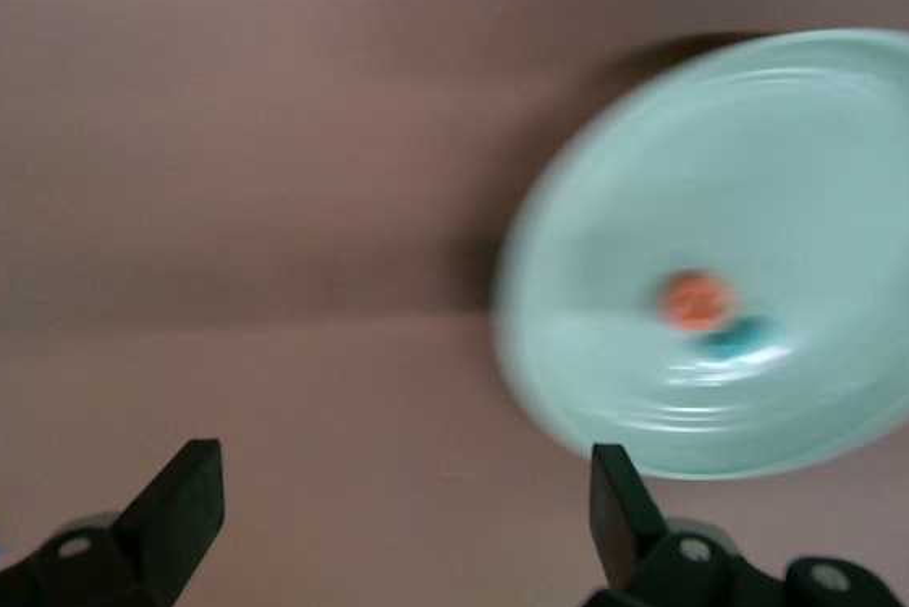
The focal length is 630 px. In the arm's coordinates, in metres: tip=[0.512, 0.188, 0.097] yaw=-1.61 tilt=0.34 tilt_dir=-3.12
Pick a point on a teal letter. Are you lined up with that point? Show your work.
Teal letter: at (735, 335)
Where the gripper would land: (418, 264)
Gap right in the picture ≈ 0.136 m
Gap up in the picture ≈ -0.036 m
Picture right, in the arm's axes = (cos(yaw), sin(yaw)) = (cos(-1.61), sin(-1.61)) = (-0.039, -0.999)
Picture up, in the arm's axes = (-sin(yaw), cos(yaw)) = (0.999, -0.039)
Move = gap right * picture right + gap up * picture up = 0.136 * (-0.039, -0.999) + (-0.036) * (0.999, -0.039) = (-0.041, -0.134) m
Target = tip + move = (0.512, 0.188) + (-0.041, -0.134) = (0.471, 0.054) m
Length of the move = sqrt((-0.041)^2 + (-0.134)^2) = 0.140 m
Lined up (within 0.02 m)? 0.140 >= 0.02, so no
